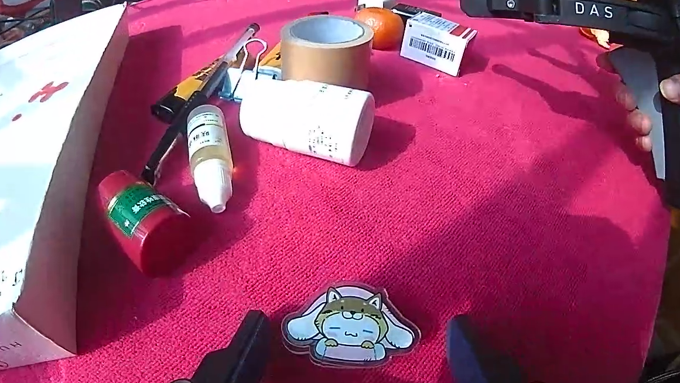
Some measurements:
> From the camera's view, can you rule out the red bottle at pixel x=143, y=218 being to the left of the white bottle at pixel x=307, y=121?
no
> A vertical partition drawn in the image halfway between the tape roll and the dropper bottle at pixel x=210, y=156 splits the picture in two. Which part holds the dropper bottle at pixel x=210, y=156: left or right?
left
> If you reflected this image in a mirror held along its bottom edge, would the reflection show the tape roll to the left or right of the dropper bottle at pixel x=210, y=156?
right
